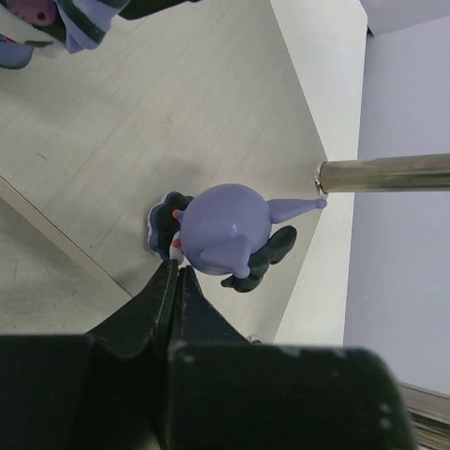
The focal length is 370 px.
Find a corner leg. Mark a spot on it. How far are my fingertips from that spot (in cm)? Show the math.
Where the fingertips would meet: pixel (177, 271), depth ~ 14.9 cm
Corner leg: pixel (408, 172), depth ~ 25.5 cm
Ahead = object depth - fingertip depth = 25.5 - 14.9 = 10.6 cm
Right of the fingertips ~ 15.7 cm
Down from the fingertips ~ -5.6 cm
Total distance = sqrt(ahead**2 + right**2 + down**2) = sqrt(10.6**2 + 15.7**2 + (-5.6)**2) = 19.8 cm
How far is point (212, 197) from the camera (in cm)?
13.1
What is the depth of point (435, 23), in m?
0.576
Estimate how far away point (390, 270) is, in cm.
56.1
